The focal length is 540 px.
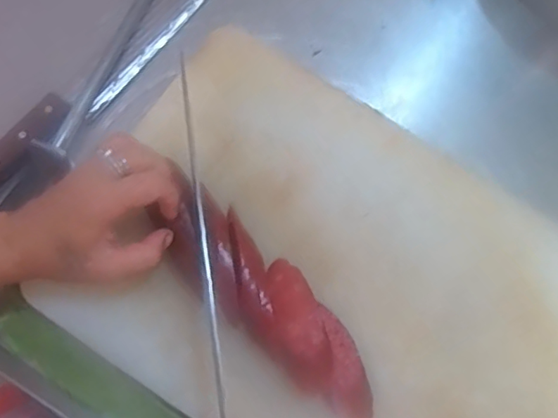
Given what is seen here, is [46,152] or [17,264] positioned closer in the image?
[17,264]

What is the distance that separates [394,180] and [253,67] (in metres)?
0.158

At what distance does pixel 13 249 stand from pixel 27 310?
0.327 ft

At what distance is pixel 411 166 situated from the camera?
479 millimetres

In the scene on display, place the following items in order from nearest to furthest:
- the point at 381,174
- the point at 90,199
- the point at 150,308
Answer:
the point at 90,199
the point at 150,308
the point at 381,174

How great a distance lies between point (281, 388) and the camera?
15.93 inches

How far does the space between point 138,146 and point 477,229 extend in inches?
11.30

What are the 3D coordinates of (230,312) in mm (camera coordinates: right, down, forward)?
(-36, 77, 398)

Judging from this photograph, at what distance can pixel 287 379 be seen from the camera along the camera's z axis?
1.327 feet

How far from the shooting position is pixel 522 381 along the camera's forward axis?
437 mm

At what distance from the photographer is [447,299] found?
45.2 centimetres

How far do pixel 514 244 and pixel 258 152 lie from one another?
0.225m

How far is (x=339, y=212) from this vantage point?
46.3cm

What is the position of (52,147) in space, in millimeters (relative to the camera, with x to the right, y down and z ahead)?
(-189, -52, 438)

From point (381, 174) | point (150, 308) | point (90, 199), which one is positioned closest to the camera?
point (90, 199)

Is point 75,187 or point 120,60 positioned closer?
point 75,187

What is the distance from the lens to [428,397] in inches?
16.73

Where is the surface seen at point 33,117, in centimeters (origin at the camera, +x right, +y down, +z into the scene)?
(-21.4, -8.0, 45.6)

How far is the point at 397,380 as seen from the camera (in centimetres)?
42.5

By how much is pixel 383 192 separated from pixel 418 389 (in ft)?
0.525

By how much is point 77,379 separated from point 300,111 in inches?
11.54

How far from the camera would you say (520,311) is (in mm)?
450

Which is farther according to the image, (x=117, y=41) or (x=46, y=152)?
(x=117, y=41)
